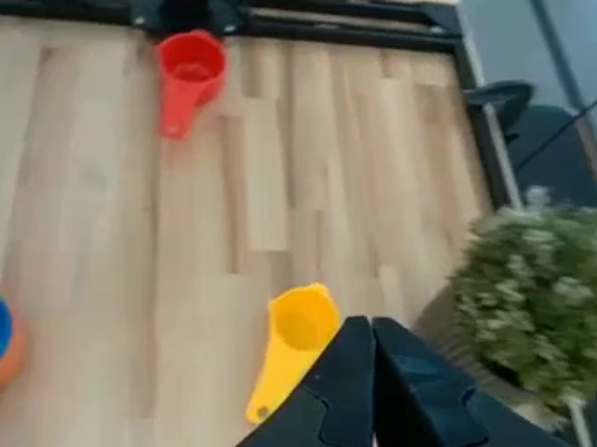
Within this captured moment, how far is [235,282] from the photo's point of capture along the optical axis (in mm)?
558

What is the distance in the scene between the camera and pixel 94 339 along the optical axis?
50.8 cm

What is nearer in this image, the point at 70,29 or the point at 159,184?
the point at 159,184

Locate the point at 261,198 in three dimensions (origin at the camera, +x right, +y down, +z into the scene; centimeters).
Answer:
(-4.0, -2.8, 61.2)

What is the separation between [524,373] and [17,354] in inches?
16.37

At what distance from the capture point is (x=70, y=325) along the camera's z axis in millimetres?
510

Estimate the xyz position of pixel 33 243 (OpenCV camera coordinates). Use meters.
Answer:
(-0.255, 0.020, 0.542)

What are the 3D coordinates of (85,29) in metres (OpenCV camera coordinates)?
(-0.256, -0.234, 0.684)

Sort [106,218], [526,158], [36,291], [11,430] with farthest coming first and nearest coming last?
[526,158], [106,218], [36,291], [11,430]

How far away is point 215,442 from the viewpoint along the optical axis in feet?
1.584

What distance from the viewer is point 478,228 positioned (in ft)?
1.440

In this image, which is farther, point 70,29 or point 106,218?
point 70,29

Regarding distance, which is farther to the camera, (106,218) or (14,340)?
(106,218)

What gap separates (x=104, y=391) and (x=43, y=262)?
14.0 cm

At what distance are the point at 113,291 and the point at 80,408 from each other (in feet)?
0.362

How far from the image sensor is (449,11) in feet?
2.598

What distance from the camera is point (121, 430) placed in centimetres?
47.5

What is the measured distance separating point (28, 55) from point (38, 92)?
5.7 cm

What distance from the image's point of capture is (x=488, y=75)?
207.6 centimetres

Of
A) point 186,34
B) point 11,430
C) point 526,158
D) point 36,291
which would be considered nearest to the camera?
point 11,430

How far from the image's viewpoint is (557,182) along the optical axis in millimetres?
1861

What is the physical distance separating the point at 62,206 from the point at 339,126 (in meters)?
0.327

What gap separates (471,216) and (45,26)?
0.558 meters
